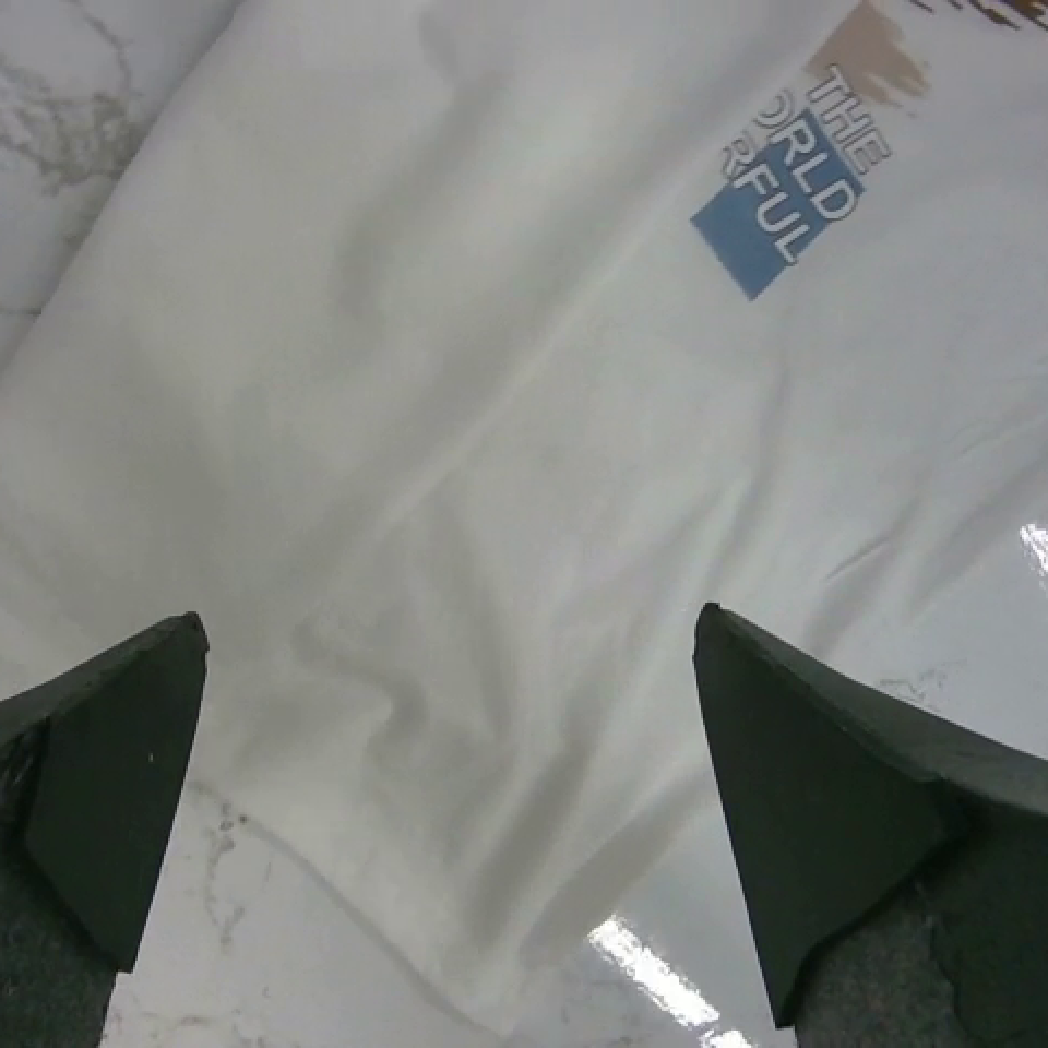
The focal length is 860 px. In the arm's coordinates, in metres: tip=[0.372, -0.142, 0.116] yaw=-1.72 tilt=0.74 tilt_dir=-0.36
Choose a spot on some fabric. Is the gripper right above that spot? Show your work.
Fabric: pixel (490, 337)
Going straight down, the gripper lands at: (385, 536)
Error right in the image: about 0.032 m
Error up in the image: about 0.056 m
Image right, in the arm's axes = (cos(yaw), sin(yaw)) = (cos(-1.72), sin(-1.72)) = (-0.149, -0.989)
Image up, in the arm's axes = (-sin(yaw), cos(yaw)) = (0.989, -0.149)
Move = error right * image right + error up * image up = 0.032 * (-0.149, -0.989) + 0.056 * (0.989, -0.149) = (0.051, -0.040) m
New position = tip + move = (0.372, -0.142) + (0.051, -0.040) = (0.423, -0.182) m
Distance to move = sqrt(0.051^2 + (-0.040)^2) = 0.065 m
Lined up (within 0.02 m)? 0.065 >= 0.02, so no
